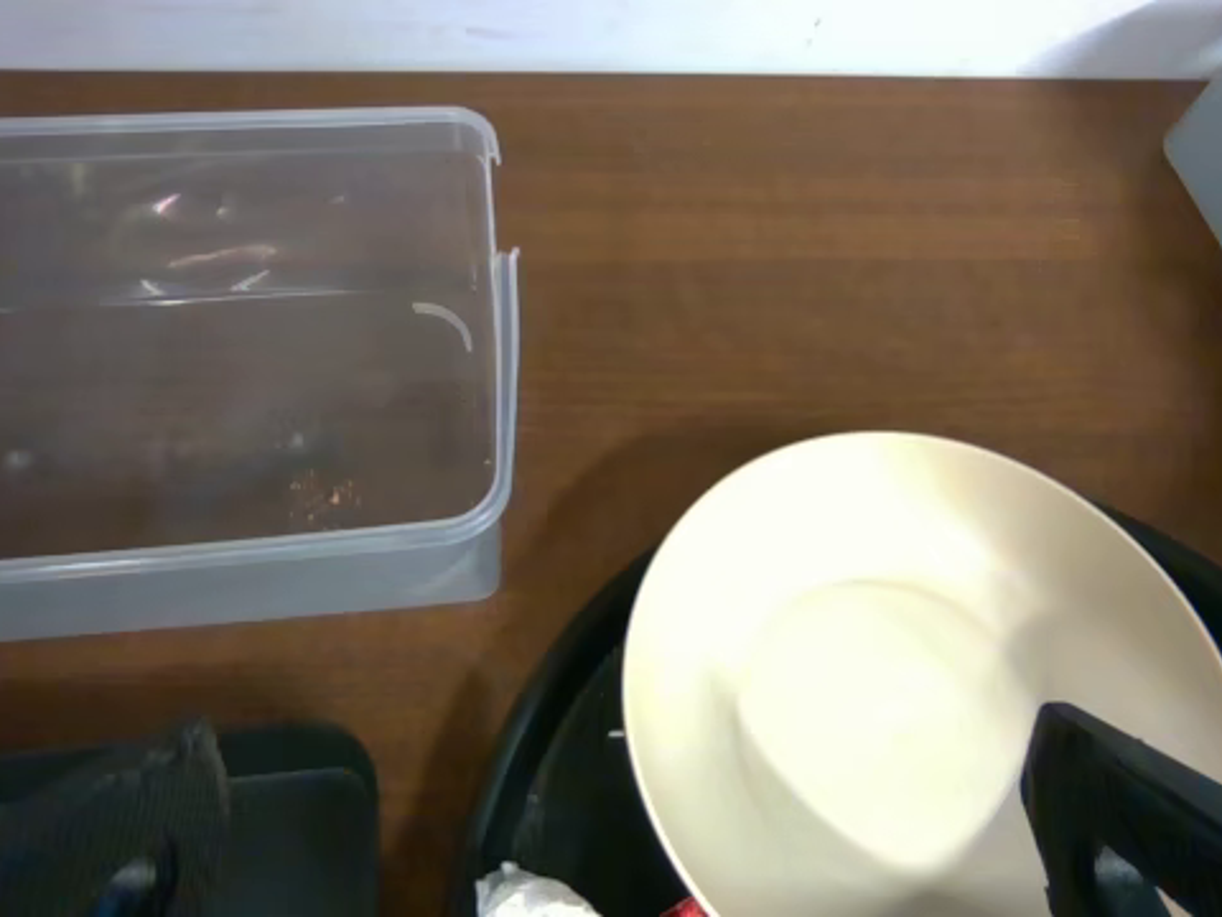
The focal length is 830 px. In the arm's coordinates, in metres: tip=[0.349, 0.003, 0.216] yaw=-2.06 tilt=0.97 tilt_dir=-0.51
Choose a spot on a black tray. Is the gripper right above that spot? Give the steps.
Black tray: at (558, 818)
Going straight down, the gripper lands at: (603, 872)
Offset right in the image ≈ -0.016 m
Offset up in the image ≈ 0.017 m
Image right, in the arm's axes = (cos(yaw), sin(yaw)) = (cos(-2.06), sin(-2.06)) = (-0.470, -0.883)
Image up, in the arm's axes = (-sin(yaw), cos(yaw)) = (0.883, -0.470)
Move = offset right × image right + offset up × image up = -0.016 × (-0.470, -0.883) + 0.017 × (0.883, -0.470) = (0.023, 0.006) m
Target = tip + move = (0.349, 0.003) + (0.023, 0.006) = (0.372, 0.009) m
Length of the move = √(0.023² + 0.006²) = 0.024 m
Lined up (within 0.02 m)? 0.024 ≥ 0.02, so no
